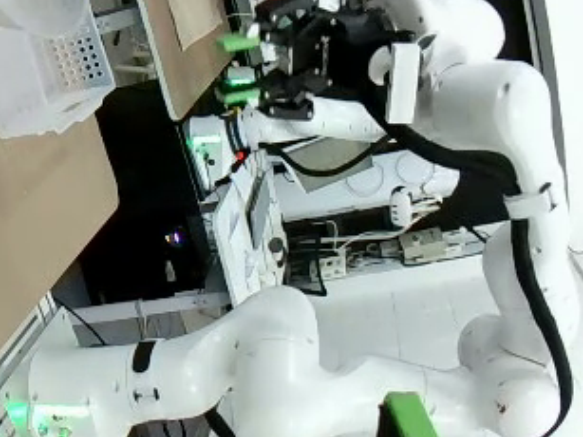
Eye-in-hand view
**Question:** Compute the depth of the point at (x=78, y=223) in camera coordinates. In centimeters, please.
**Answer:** 84.2

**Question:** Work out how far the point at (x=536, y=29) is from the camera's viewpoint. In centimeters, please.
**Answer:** 470.3

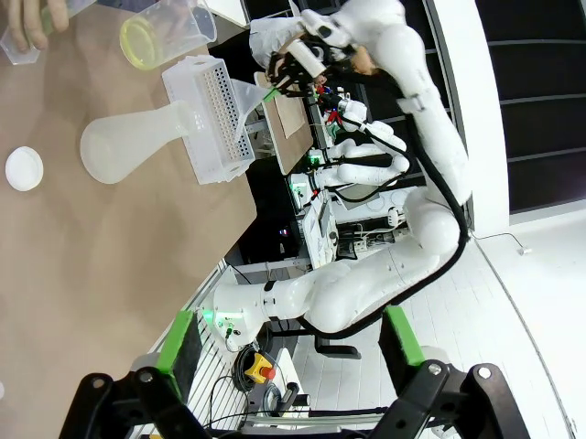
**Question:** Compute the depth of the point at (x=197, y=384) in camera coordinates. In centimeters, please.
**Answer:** 76.7

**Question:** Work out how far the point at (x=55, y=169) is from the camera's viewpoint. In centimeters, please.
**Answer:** 35.4

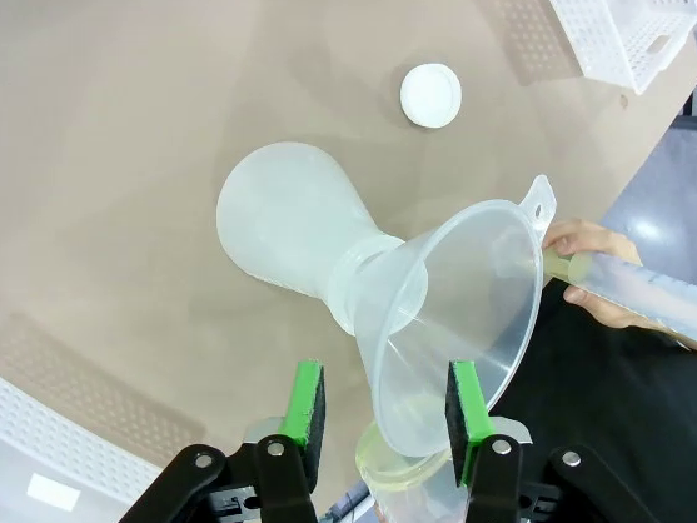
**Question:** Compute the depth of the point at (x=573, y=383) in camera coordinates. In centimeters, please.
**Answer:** 44.2

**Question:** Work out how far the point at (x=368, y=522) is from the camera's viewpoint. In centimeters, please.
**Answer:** 180.2

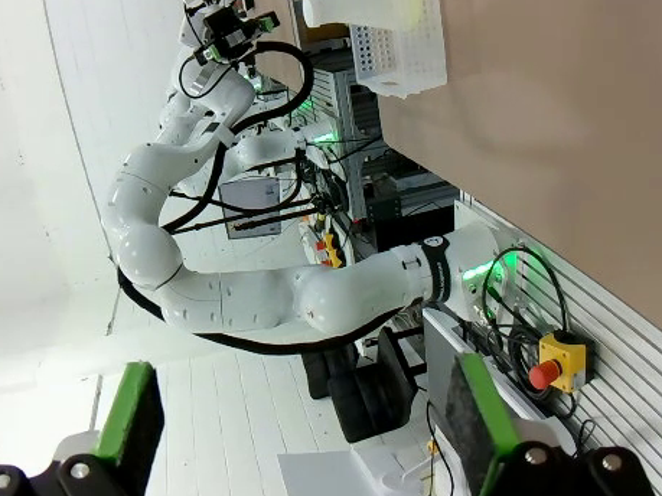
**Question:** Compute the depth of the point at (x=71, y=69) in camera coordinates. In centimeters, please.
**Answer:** 387.8

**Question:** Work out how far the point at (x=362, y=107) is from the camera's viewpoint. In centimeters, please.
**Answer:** 204.6

